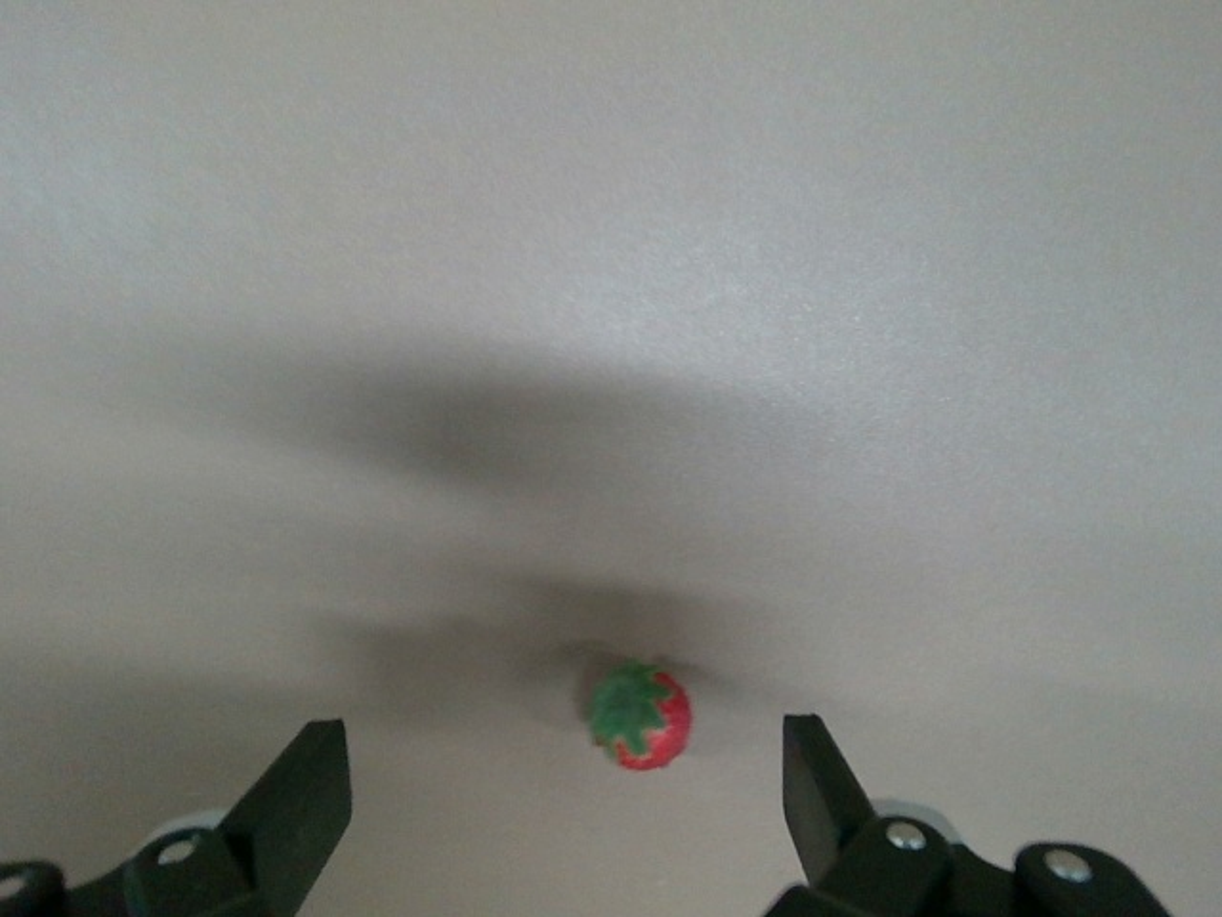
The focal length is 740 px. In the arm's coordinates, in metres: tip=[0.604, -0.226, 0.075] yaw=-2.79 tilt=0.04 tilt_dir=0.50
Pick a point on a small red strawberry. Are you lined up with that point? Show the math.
Small red strawberry: pixel (638, 705)
Spot straight below the gripper: (588, 616)
Offset right in the picture ≈ 0.016 m
Offset up in the picture ≈ -0.020 m
Picture right, in the arm's axes = (cos(yaw), sin(yaw)) = (cos(-2.79), sin(-2.79)) = (-0.939, -0.344)
Picture up, in the arm's axes = (-sin(yaw), cos(yaw)) = (0.344, -0.939)
Move = offset right × picture right + offset up × picture up = 0.016 × (-0.939, -0.344) + (-0.020) × (0.344, -0.939) = (-0.022, 0.013) m
Target = tip + move = (0.604, -0.226) + (-0.022, 0.013) = (0.582, -0.213) m
Length of the move = √((-0.022)² + 0.013²) = 0.026 m
Lined up (within 0.02 m)? 0.026 ≥ 0.02, so no
